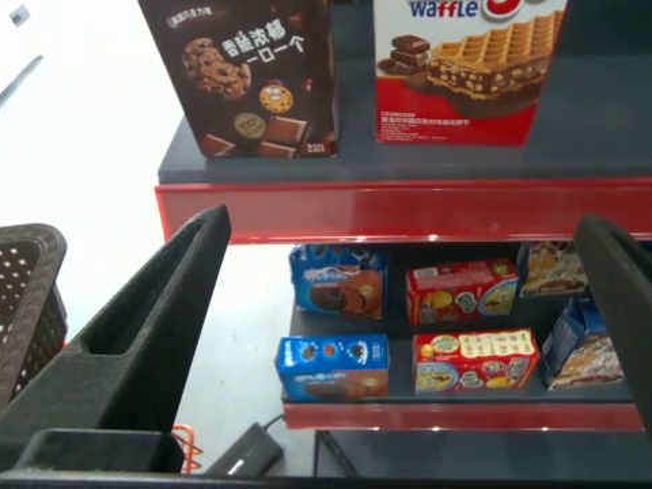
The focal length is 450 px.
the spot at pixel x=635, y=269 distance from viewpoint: 3.8 in.
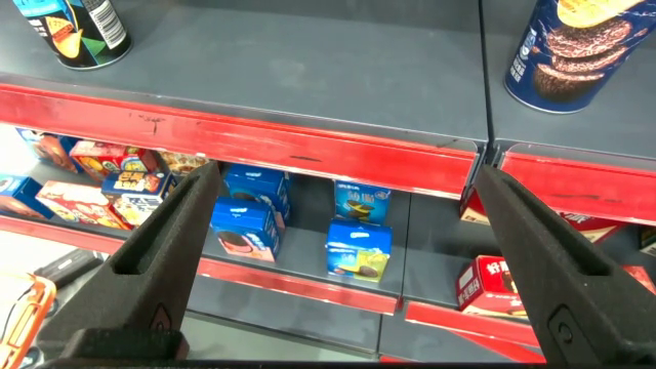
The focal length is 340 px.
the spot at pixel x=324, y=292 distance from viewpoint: 25.5 in.
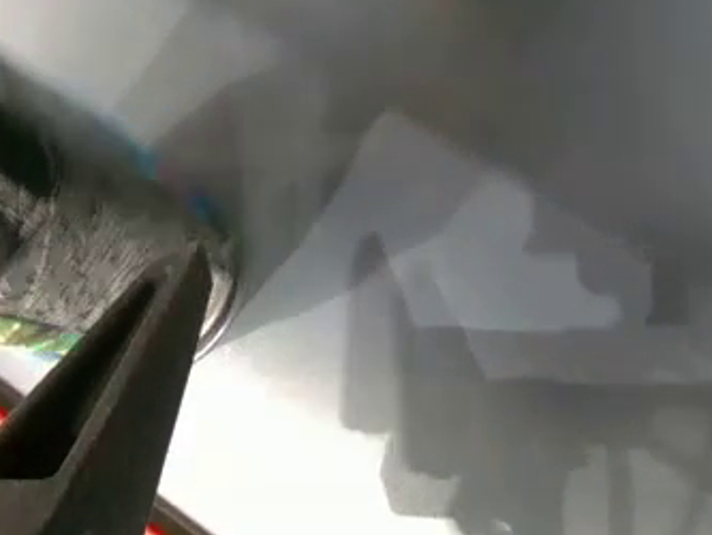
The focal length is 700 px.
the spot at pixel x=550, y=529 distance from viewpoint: 8.3 in.
